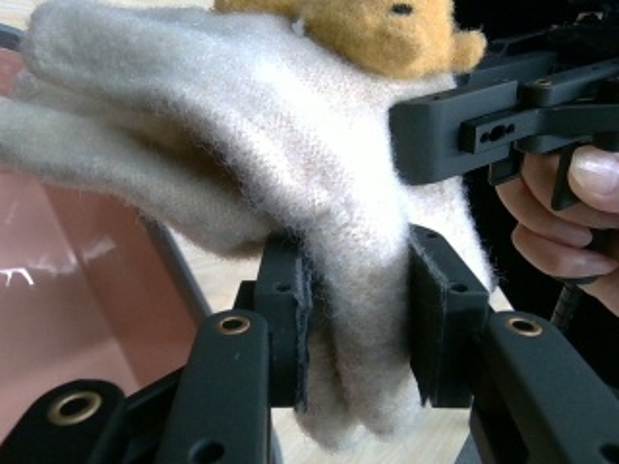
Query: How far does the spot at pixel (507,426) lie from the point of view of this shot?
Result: The spot at pixel (507,426) sits about 0.063 meters away.
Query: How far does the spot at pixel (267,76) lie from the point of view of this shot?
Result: The spot at pixel (267,76) sits about 0.105 meters away.
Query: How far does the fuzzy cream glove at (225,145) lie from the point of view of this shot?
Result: The fuzzy cream glove at (225,145) sits about 0.087 meters away.
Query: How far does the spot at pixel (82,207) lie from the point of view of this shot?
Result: The spot at pixel (82,207) sits about 0.249 meters away.
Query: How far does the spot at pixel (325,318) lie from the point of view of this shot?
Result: The spot at pixel (325,318) sits about 0.097 meters away.
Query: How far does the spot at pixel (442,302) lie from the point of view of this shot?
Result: The spot at pixel (442,302) sits about 0.076 meters away.
